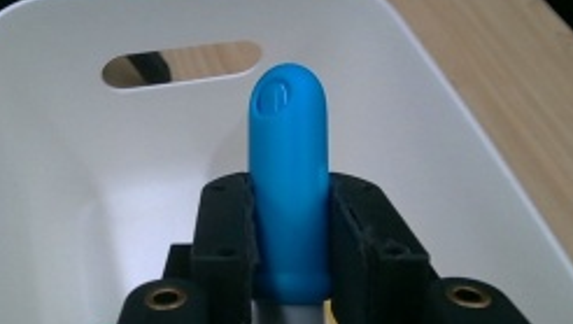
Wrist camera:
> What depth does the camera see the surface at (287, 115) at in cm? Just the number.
9.9
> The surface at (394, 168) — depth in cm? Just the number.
25.8
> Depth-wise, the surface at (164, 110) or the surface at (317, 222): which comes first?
surface at (317, 222)
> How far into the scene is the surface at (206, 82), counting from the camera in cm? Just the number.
26.8
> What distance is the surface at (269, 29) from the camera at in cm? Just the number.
25.4
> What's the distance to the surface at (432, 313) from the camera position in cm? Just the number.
6.7
